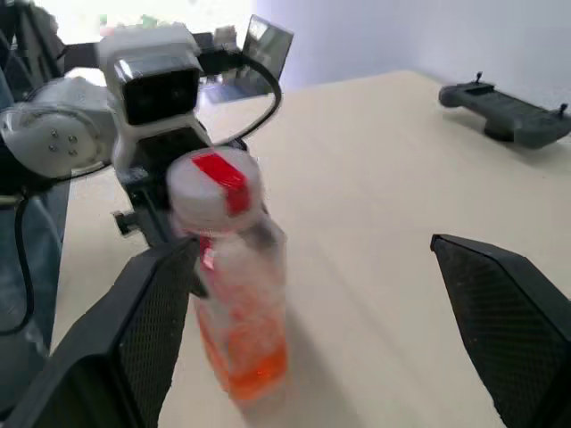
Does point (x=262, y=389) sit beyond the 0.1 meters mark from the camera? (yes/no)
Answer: yes
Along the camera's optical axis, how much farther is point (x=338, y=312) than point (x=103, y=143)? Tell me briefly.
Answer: Around 0.044 meters deeper.
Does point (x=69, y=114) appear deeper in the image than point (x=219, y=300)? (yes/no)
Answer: yes
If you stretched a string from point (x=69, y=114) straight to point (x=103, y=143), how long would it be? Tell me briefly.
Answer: Just about 0.030 meters.
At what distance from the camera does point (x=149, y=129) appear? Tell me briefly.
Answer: Roughly 0.204 meters from the viewpoint.
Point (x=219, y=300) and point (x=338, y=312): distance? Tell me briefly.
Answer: Approximately 0.168 meters.
